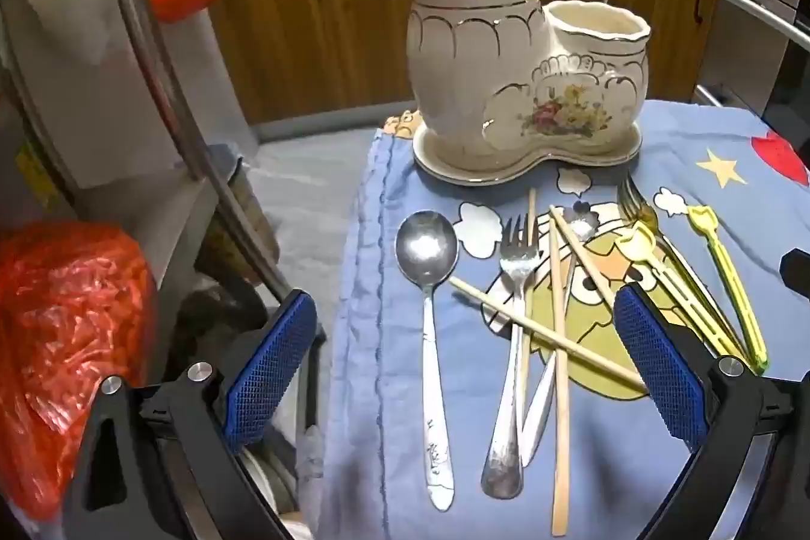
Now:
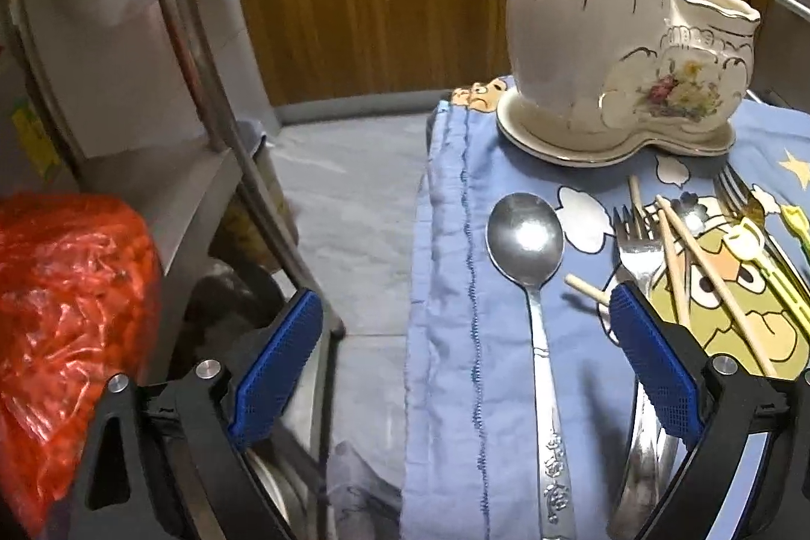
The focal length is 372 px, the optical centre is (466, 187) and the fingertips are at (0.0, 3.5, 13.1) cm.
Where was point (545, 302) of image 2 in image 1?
[438, 299]
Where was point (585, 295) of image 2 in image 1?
[468, 294]
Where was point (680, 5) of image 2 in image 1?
[559, 35]
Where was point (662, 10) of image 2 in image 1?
[532, 47]
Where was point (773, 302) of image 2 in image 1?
[663, 299]
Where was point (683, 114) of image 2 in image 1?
[575, 132]
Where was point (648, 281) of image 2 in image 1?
[524, 282]
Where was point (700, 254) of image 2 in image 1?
[584, 257]
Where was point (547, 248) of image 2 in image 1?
[439, 256]
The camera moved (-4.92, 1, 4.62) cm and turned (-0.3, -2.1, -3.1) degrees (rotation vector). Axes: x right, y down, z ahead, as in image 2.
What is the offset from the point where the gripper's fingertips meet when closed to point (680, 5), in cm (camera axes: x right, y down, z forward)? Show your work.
Match in image 1: (559, 35)
Lens distortion: too large to triangulate
Depth by eye ≈ 16.7 cm
Right of the camera ≈ 12.2 cm
Down from the camera ≈ -10.4 cm
Offset = (right, down, depth) − fingertips = (12.2, -10.4, 16.7) − (0.0, 3.5, 13.1) = (12.2, -13.9, 3.6) cm
Would the fingertips close on that exact spot? no
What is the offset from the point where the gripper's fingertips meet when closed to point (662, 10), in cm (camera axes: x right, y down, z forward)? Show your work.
Match in image 1: (532, 47)
Lens distortion: too large to triangulate
Depth by eye ≈ 15.2 cm
Right of the camera ≈ 9.8 cm
Down from the camera ≈ -8.9 cm
Offset = (right, down, depth) − fingertips = (9.8, -8.9, 15.2) − (0.0, 3.5, 13.1) = (9.8, -12.4, 2.1) cm
Would the fingertips close on that exact spot? no
